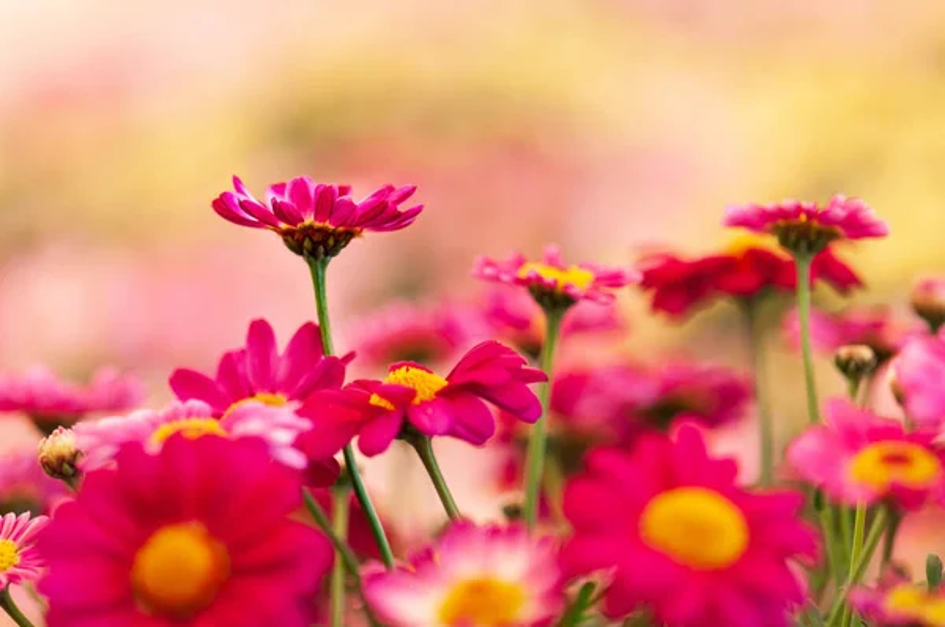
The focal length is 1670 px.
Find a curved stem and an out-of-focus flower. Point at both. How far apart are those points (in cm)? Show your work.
Curved stem: at (541, 424), depth ≈ 30.4 cm
Out-of-focus flower: at (191, 429), depth ≈ 24.8 cm
Difference in the image plane ≈ 5.4 cm
Depth difference = 30.4 − 24.8 = 5.6 cm
Straight-line distance = √(difference in the image plane² + depth difference²) = √(5.4² + 5.6²) = 7.8 cm
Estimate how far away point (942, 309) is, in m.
0.37
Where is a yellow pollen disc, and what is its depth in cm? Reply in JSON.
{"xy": [695, 528], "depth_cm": 23.3}
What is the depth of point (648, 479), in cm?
24.1
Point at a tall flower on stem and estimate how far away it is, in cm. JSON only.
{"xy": [555, 306], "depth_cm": 32.6}
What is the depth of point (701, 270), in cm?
37.1
